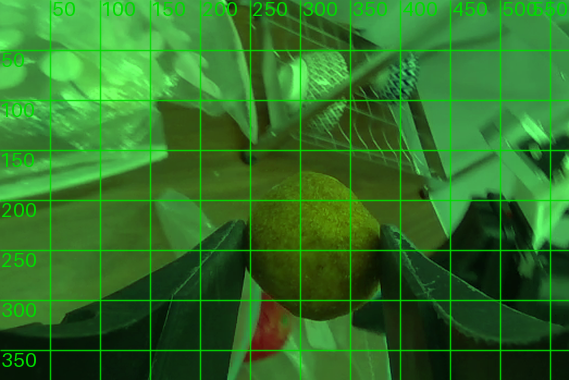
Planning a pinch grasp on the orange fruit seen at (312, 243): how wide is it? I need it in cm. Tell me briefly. The orange fruit seen at (312, 243) is approximately 4.9 centimetres in width.
